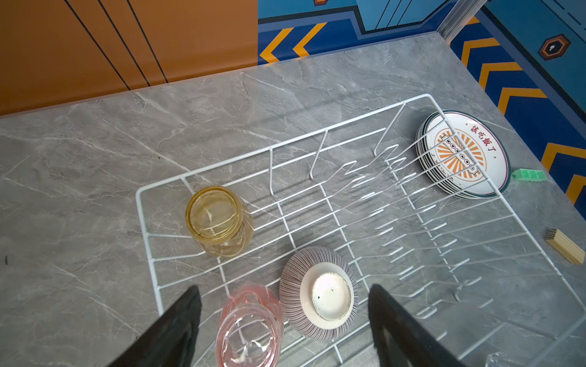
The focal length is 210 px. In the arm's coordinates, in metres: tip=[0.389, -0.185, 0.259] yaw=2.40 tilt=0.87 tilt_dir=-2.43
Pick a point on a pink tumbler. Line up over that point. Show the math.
Pink tumbler: at (250, 324)
Spot straight below the gripper: (262, 281)
Offset right in the picture ≈ -0.016 m
Offset up in the picture ≈ -0.033 m
Picture right, in the arm's axes = (cos(yaw), sin(yaw)) = (cos(2.40), sin(2.40)) = (-0.737, 0.675)
Picture up, in the arm's axes = (-sin(yaw), cos(yaw)) = (-0.675, -0.737)
Move = offset right * picture right + offset up * picture up = -0.016 * (-0.737, 0.675) + (-0.033) * (-0.675, -0.737) = (0.034, 0.014) m
Goal = tip + move = (0.389, -0.185) + (0.034, 0.014) = (0.423, -0.171) m
Length of the move = sqrt(0.034^2 + 0.014^2) = 0.037 m
Already lined up (within 0.02 m)? 0.037 >= 0.02, so no
